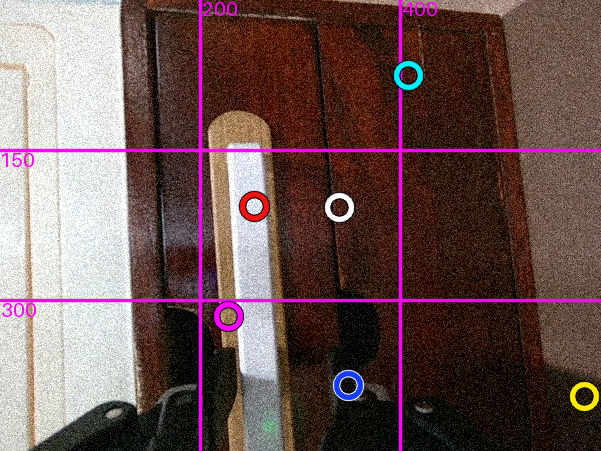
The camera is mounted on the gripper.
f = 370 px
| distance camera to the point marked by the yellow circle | 174 mm |
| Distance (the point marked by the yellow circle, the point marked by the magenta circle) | 173 mm |
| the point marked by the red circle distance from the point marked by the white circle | 53 mm |
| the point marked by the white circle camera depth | 181 mm |
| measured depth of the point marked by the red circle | 142 mm |
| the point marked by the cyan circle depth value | 193 mm |
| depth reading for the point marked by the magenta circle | 163 mm |
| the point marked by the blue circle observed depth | 122 mm |
